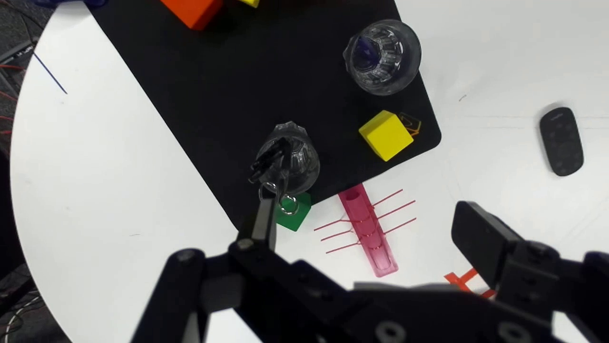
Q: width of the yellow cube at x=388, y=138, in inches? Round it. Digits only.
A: 2
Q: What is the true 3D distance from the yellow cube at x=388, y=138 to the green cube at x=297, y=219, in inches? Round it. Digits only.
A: 7
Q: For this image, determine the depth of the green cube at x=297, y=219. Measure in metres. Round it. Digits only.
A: 0.50
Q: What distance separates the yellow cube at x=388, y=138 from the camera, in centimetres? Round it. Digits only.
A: 46
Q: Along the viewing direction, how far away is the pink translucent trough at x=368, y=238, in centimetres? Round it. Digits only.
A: 55
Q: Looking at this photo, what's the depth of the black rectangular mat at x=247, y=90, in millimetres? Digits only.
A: 480
